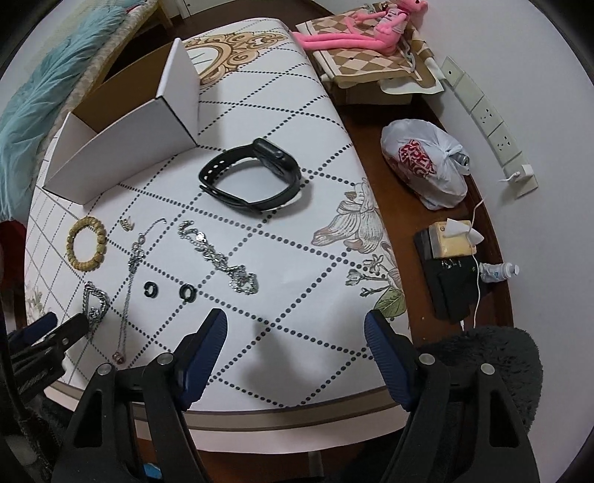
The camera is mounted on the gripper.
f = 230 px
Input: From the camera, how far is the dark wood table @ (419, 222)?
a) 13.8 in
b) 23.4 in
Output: b)
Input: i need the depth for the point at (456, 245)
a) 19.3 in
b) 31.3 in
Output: a)
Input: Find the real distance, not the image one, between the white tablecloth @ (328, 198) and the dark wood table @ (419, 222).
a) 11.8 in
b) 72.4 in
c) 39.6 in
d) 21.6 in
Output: d)
